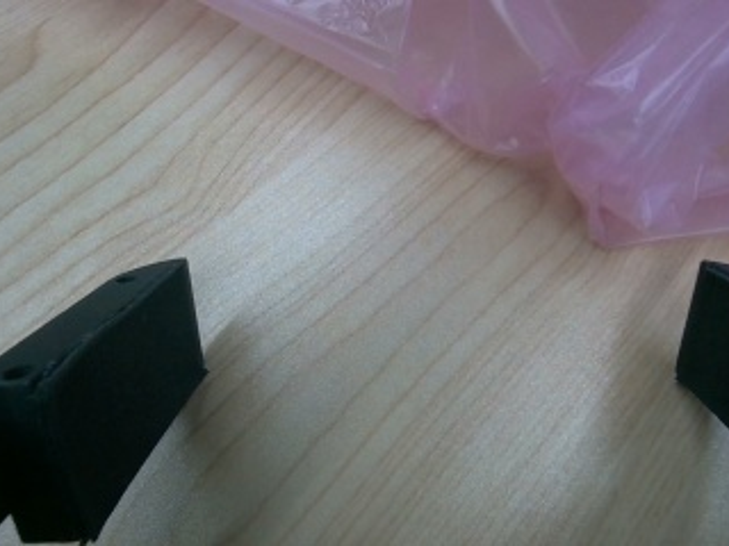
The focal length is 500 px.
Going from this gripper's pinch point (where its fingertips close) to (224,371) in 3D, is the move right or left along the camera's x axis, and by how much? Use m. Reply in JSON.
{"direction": "left", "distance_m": 0.045}

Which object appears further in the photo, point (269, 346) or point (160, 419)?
point (269, 346)

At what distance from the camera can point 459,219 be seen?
11.0cm

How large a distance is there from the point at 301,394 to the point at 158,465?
0.093 ft

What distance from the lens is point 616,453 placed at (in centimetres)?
8.8

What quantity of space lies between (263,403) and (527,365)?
0.170 ft

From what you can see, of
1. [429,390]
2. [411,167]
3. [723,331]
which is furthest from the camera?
[411,167]

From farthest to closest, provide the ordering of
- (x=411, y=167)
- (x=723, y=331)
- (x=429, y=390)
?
1. (x=411, y=167)
2. (x=429, y=390)
3. (x=723, y=331)

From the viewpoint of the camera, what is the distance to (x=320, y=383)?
9.7 cm

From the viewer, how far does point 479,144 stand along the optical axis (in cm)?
11.7

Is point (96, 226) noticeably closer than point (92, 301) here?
No

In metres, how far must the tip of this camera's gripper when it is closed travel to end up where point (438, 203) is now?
0.018

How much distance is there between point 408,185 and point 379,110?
2.4 cm

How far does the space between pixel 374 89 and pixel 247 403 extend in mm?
82

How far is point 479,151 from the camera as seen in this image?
0.117 m

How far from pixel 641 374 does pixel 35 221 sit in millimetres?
134

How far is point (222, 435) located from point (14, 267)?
0.199 feet

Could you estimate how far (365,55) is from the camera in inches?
5.02

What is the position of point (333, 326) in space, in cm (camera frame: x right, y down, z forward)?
(-0.6, 1.1, 10.1)

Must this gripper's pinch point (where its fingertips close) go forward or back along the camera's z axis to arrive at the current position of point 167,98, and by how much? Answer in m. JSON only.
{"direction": "forward", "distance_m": 0.019}

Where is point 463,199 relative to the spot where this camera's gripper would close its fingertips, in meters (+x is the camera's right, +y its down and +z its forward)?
(0.005, -0.019, 0.001)

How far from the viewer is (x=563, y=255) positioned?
105 mm

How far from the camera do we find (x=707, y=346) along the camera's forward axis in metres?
0.076

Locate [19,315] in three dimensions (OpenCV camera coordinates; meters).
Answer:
(-0.071, 0.009, 0.106)

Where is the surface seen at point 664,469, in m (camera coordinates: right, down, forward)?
(0.055, 0.036, 0.086)

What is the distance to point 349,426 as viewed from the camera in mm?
93

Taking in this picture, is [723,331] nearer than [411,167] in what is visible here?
Yes
